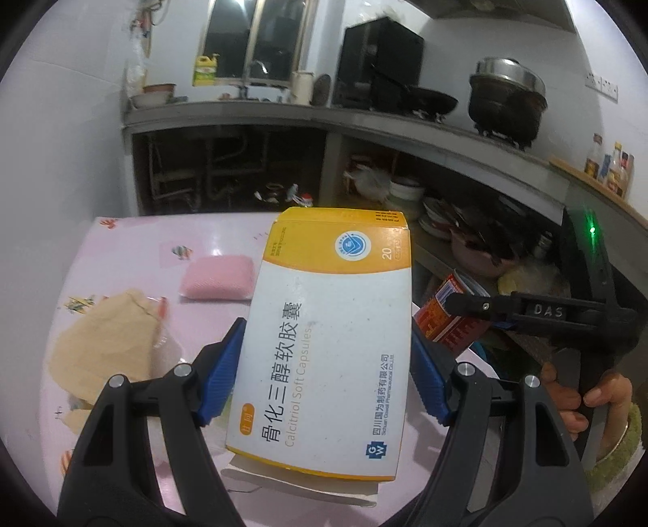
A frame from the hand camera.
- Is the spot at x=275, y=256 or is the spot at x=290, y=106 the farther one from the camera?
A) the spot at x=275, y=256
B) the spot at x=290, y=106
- B
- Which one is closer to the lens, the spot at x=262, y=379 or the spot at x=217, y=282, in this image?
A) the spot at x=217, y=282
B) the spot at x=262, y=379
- B
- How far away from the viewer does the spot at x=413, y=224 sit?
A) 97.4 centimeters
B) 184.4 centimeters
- A
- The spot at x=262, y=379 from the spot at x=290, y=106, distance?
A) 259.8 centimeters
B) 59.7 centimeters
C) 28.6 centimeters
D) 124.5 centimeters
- D
